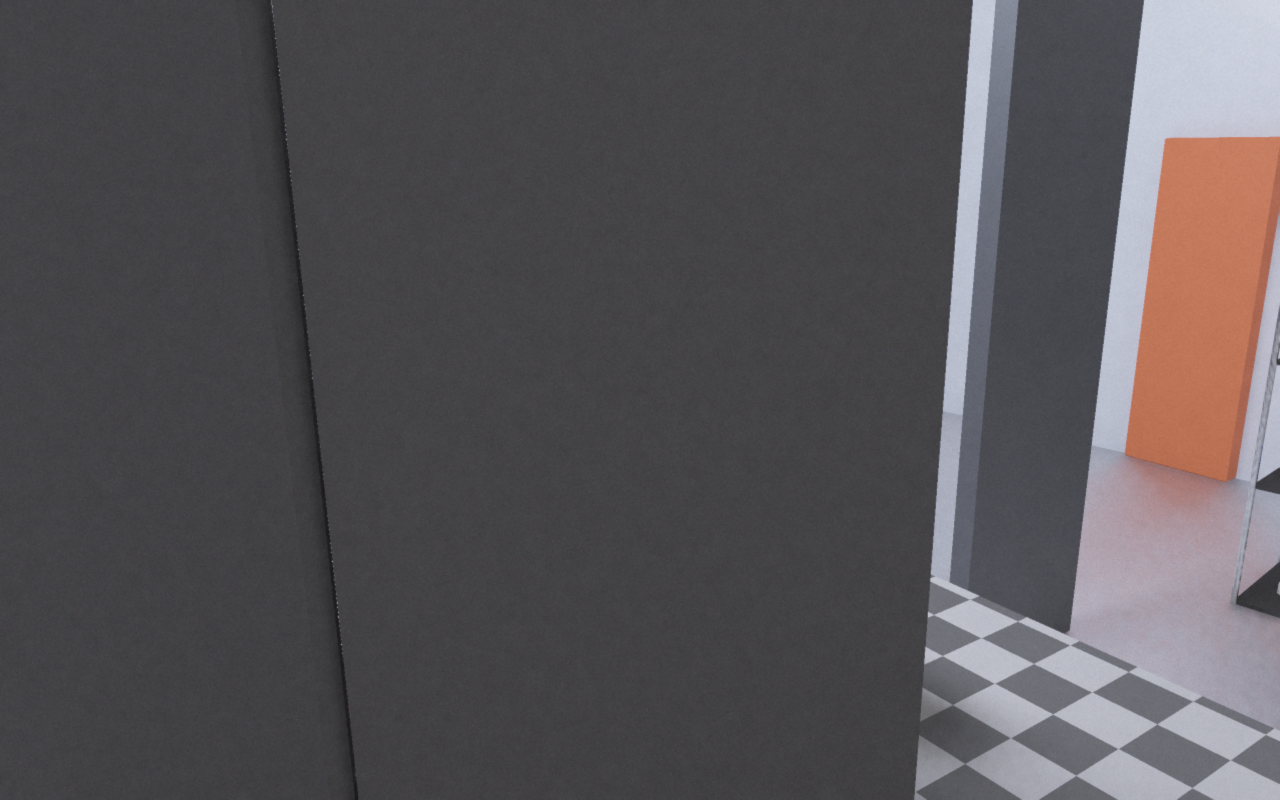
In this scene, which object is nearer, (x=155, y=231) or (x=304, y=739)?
(x=155, y=231)

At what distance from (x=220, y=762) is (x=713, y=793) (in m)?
0.204

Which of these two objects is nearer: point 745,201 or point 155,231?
point 155,231

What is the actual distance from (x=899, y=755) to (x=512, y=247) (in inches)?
11.97

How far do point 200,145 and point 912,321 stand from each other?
272 millimetres

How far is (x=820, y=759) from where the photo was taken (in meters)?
0.435

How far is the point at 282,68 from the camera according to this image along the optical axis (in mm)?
291

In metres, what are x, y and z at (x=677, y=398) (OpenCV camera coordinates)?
(0.014, -0.001, 0.365)

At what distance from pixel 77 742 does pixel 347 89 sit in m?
0.293

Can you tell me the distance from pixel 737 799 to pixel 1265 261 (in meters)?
3.026

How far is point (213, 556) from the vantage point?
1.113ft

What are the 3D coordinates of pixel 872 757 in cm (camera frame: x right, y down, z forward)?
(10.9, 16.8, 44.5)

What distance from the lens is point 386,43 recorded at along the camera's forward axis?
30.0 cm

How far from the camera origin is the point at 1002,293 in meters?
1.692

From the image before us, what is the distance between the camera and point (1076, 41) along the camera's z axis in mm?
1656

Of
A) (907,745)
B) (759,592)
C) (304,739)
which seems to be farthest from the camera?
(907,745)

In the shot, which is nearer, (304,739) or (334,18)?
(334,18)

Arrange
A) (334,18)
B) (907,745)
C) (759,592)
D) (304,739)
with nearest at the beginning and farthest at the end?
(334,18) < (304,739) < (759,592) < (907,745)

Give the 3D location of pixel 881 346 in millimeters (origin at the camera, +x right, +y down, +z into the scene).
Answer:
(100, -22, 391)

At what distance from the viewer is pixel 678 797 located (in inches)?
16.24

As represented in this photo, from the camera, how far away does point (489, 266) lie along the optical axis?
0.328 meters

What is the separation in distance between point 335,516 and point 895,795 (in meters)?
0.301

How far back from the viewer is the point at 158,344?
0.322 metres
